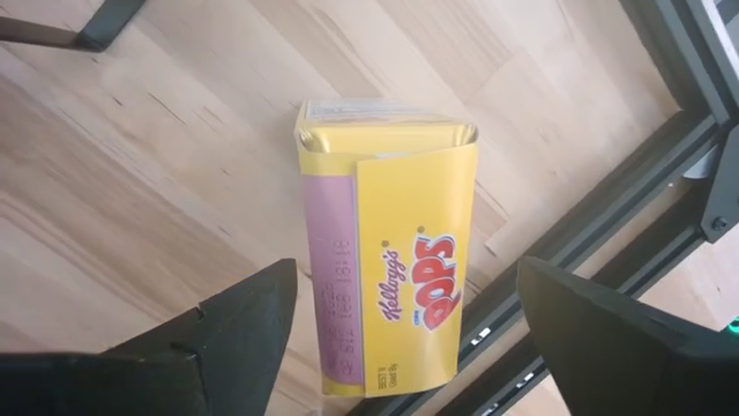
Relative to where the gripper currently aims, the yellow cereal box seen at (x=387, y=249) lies 8 millimeters to the left and 17 millimeters up.
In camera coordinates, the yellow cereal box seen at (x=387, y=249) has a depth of 84 millimeters.
